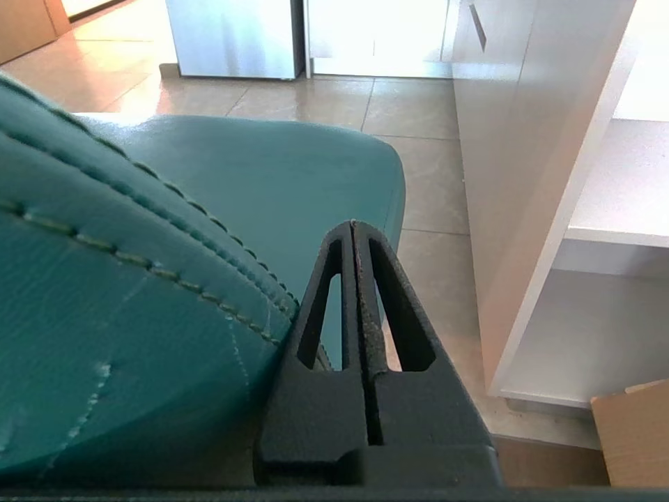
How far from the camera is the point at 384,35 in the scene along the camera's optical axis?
2088mm

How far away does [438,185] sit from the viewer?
57.80 inches

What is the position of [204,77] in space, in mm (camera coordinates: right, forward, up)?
(-650, 2237, 870)

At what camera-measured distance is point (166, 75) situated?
7.370 ft

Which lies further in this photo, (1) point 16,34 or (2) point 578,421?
(1) point 16,34

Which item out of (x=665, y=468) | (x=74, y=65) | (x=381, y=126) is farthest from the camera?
(x=74, y=65)

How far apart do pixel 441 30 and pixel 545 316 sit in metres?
1.58

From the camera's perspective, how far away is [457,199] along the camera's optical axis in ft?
4.61

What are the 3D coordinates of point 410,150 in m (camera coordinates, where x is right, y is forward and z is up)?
(0.276, 1.629, 0.357)

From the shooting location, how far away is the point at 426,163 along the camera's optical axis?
157.2cm

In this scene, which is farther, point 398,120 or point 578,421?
point 398,120

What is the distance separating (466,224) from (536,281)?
640 mm

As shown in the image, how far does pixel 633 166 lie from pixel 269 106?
5.149 ft

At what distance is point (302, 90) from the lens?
82.59 inches

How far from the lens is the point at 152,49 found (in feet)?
8.52

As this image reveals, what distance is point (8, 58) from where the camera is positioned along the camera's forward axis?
2.43 meters

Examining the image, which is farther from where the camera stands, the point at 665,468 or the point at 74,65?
the point at 74,65

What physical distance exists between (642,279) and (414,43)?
1.54 metres

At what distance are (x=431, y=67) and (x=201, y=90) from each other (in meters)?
1.09

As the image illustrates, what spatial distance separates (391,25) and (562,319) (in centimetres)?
165.3

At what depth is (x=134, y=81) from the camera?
7.188 ft

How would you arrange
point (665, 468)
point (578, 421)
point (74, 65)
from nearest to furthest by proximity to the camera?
point (665, 468) → point (578, 421) → point (74, 65)

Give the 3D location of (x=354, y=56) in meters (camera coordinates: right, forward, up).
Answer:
(0.099, 2.177, 0.934)
